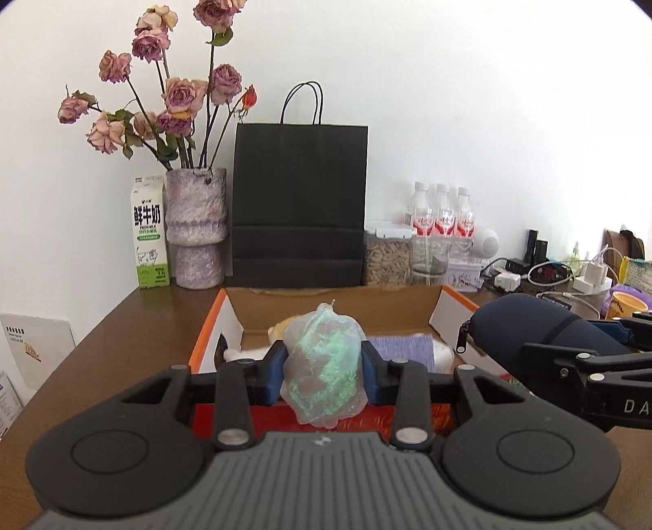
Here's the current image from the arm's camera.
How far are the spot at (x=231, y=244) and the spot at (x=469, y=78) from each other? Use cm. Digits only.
74.5

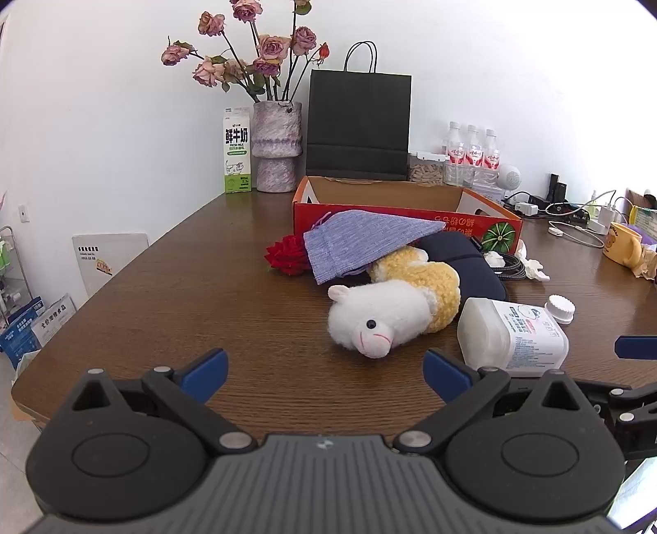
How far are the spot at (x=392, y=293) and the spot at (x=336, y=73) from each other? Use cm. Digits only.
66.6

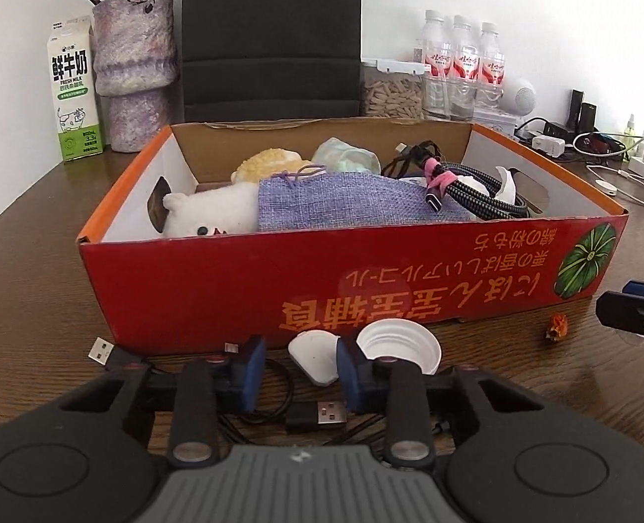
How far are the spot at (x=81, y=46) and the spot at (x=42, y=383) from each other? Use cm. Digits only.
51.4

